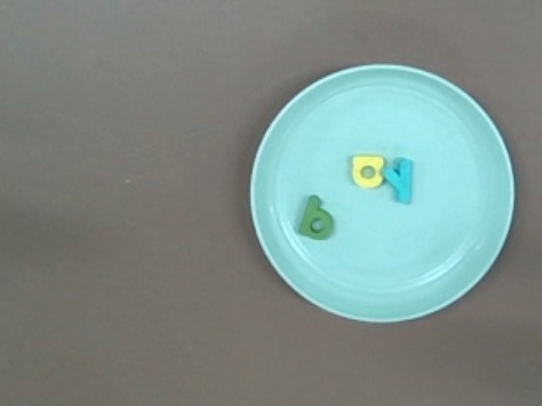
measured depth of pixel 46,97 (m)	0.556
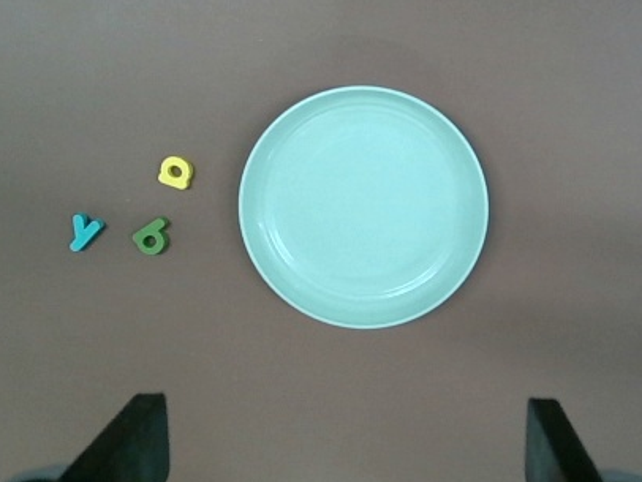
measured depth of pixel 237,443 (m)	0.589
